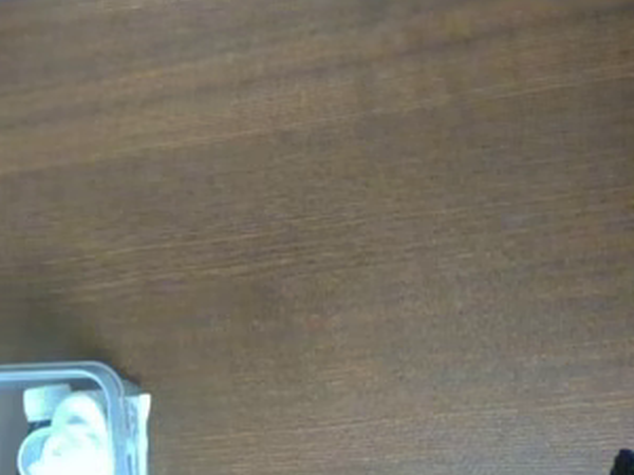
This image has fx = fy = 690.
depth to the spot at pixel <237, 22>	20 in.
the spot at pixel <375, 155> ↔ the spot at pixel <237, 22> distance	6 in.
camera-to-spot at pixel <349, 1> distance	20 in.
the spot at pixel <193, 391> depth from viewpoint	18 in.
